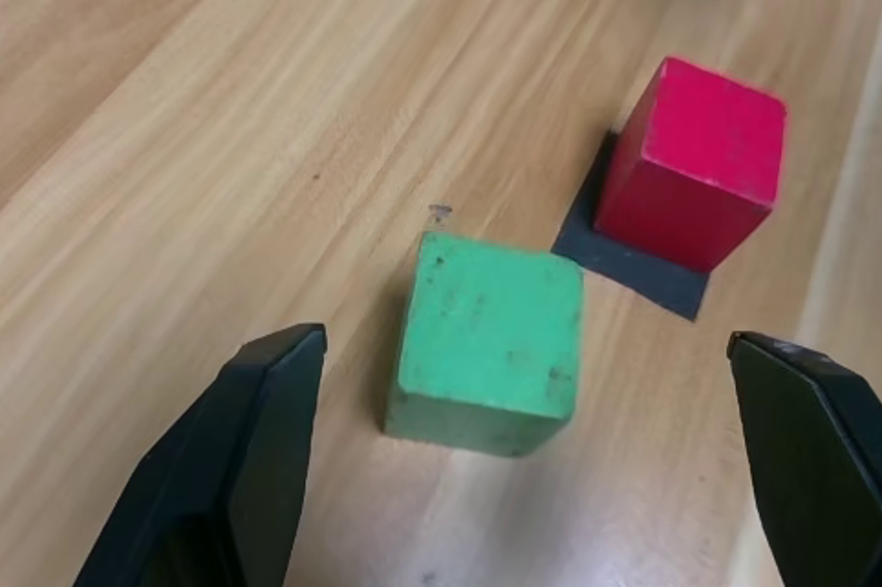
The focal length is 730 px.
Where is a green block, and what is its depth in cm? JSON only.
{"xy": [487, 370], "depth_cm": 15.6}
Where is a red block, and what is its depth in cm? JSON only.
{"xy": [690, 187], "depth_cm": 19.3}
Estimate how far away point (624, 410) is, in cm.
19.9
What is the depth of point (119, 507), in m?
0.075
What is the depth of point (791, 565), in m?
0.099
